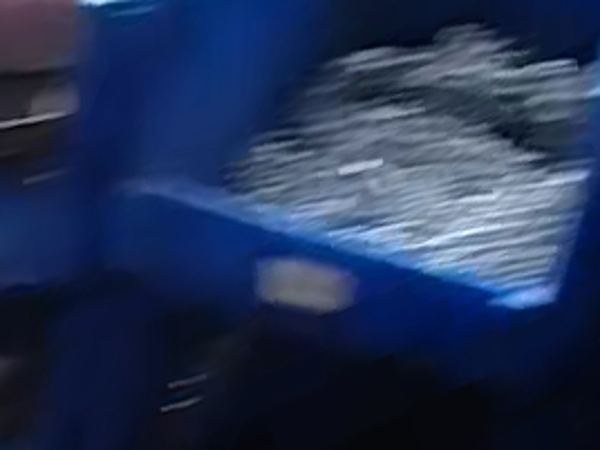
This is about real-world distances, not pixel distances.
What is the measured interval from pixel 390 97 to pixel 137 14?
260 mm

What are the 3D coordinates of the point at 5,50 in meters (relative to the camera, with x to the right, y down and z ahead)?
(-0.136, -0.080, 0.581)

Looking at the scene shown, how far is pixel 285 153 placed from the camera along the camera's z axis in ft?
2.18

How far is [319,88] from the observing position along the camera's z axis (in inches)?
29.06

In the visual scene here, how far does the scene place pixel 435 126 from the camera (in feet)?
2.33

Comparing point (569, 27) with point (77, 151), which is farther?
point (569, 27)

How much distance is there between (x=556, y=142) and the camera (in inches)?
26.89

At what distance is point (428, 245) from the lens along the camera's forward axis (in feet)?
1.98

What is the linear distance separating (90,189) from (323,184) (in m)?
0.16

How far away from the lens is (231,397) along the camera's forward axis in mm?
643

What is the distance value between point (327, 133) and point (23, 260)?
216 millimetres

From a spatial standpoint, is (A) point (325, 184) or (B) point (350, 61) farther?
(B) point (350, 61)

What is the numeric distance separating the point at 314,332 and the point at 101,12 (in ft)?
0.60

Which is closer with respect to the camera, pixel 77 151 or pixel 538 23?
pixel 77 151

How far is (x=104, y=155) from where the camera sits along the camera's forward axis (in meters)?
0.53

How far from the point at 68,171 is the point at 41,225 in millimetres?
27

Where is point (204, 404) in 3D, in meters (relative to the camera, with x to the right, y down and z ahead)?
(-0.049, 0.093, 0.654)

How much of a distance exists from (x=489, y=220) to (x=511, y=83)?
13.4 centimetres

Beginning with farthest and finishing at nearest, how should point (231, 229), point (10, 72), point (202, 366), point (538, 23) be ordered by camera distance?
point (538, 23), point (202, 366), point (10, 72), point (231, 229)

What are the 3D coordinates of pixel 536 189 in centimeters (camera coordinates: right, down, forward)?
(11.9, -1.8, 64.1)

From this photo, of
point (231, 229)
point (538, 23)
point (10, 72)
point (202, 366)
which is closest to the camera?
point (231, 229)

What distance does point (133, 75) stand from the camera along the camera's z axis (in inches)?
20.78

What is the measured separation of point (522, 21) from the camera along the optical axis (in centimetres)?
74.7
